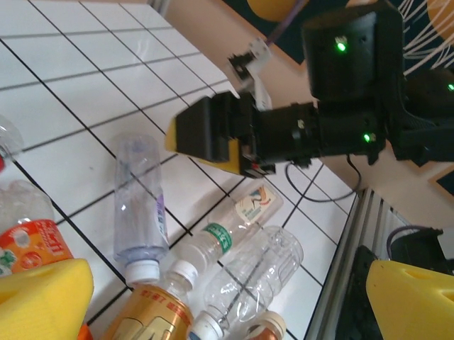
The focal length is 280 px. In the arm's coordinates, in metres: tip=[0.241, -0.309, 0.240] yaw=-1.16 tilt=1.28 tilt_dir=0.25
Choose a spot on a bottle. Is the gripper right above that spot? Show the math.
Bottle: at (140, 244)
Going straight down, the gripper lands: below the picture
Offset right in the picture ≈ -0.003 m
Offset up in the picture ≈ 0.100 m
Picture right, in the arm's axes = (cos(yaw), sin(yaw)) = (cos(-1.16), sin(-1.16)) = (0.399, -0.917)
Picture up, in the arm's axes = (-sin(yaw), cos(yaw)) = (0.917, 0.399)
Move = offset right × picture right + offset up × picture up = -0.003 × (0.399, -0.917) + 0.100 × (0.917, 0.399) = (0.091, 0.043) m
New position = tip + move = (0.241, -0.309) + (0.091, 0.043) = (0.332, -0.266) m
Distance to move = √(0.091² + 0.043²) = 0.101 m
Lined up (within 0.02 m)? 0.101 ≥ 0.02, so no
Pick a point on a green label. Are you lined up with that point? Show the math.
Green label: at (215, 229)
Going straight down, the gripper lands: below the picture
Offset right in the picture ≈ 0.076 m
Offset up in the picture ≈ 0.140 m
Picture right, in the arm's axes = (cos(yaw), sin(yaw)) = (cos(-1.16), sin(-1.16)) = (0.399, -0.917)
Picture up, in the arm's axes = (-sin(yaw), cos(yaw)) = (0.917, 0.399)
Move = offset right × picture right + offset up × picture up = 0.076 × (0.399, -0.917) + 0.140 × (0.917, 0.399) = (0.159, -0.014) m
New position = tip + move = (0.241, -0.309) + (0.159, -0.014) = (0.400, -0.323) m
Distance to move = √(0.159² + (-0.014)²) = 0.160 m
Lined up (within 0.02 m)? 0.160 ≥ 0.02, so no
